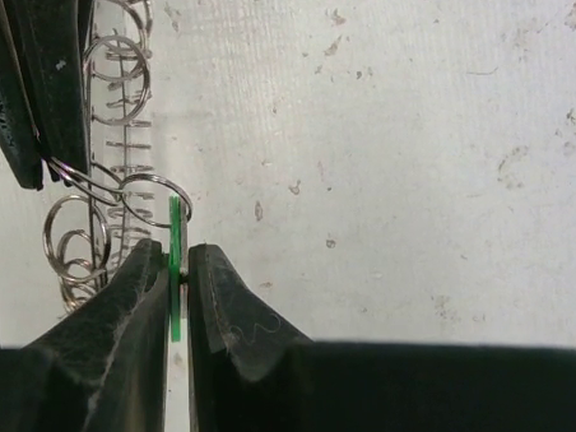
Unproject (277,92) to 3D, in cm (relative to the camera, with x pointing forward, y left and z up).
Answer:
(30.2, 0.7, 6.7)

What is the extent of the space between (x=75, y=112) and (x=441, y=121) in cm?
25.5

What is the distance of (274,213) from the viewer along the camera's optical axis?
31.2 centimetres

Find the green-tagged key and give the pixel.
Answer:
[176, 222]

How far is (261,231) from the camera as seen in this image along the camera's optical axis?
312mm

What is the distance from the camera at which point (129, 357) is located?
2.90 inches

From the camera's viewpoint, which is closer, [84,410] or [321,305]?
[84,410]

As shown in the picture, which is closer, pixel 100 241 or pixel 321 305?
pixel 100 241

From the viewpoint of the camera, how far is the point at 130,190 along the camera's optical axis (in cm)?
29.4

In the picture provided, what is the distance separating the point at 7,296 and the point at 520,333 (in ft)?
0.969

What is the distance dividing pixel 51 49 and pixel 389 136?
0.808 feet

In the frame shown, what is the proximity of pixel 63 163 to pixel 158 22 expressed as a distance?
20.0cm

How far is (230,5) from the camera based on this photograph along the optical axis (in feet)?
0.952

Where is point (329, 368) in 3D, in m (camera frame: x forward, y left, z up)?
(0.035, -0.002, -0.009)

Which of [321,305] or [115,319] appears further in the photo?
[321,305]

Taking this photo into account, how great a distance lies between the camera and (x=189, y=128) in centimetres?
29.5

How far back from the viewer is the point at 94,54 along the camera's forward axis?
0.906ft

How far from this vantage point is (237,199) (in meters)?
0.306
